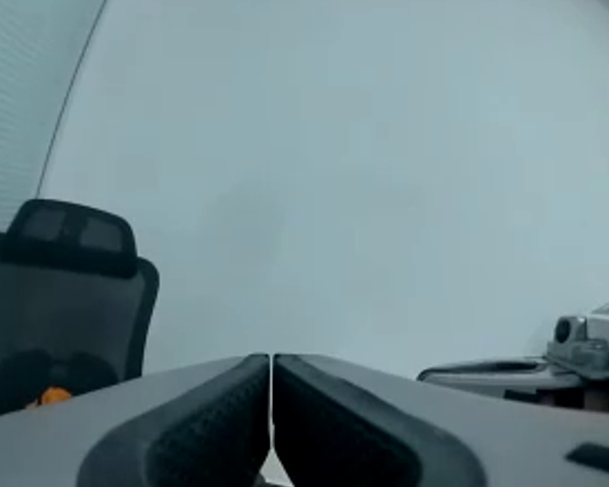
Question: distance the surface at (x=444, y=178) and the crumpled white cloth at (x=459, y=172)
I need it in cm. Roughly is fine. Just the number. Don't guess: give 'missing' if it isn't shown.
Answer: missing

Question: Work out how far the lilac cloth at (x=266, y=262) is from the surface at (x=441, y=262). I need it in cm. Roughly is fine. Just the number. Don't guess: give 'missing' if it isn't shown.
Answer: missing

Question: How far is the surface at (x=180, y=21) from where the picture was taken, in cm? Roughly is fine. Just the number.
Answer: 103

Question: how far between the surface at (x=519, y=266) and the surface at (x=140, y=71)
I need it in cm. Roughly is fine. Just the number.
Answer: 161

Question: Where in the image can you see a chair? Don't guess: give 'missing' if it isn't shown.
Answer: (x=65, y=291)

